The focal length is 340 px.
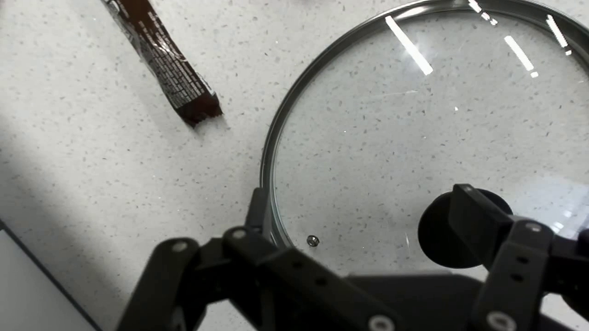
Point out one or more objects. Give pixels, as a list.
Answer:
- round glass lid [358, 137]

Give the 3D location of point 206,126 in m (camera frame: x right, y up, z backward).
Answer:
(-0.072, 0.028, -0.266)

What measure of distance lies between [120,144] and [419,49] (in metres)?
0.243

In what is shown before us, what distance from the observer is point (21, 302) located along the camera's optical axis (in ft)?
0.980

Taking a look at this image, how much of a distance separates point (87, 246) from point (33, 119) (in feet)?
0.404

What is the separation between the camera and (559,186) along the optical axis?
267mm

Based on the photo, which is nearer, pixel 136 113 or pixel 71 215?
pixel 136 113

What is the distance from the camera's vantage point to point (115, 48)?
9.74 inches

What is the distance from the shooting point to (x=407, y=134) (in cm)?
25.8

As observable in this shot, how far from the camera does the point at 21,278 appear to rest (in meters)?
0.307

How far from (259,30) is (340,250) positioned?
0.644 feet

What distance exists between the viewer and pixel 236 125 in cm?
26.4

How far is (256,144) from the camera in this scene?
269 millimetres

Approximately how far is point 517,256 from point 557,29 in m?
0.210

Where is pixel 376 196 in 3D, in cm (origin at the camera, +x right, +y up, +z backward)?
(6.5, -2.9, -28.0)

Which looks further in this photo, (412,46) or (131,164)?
(131,164)

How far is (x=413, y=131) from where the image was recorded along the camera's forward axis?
0.258 m

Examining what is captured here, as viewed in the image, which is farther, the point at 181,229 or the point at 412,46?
the point at 181,229
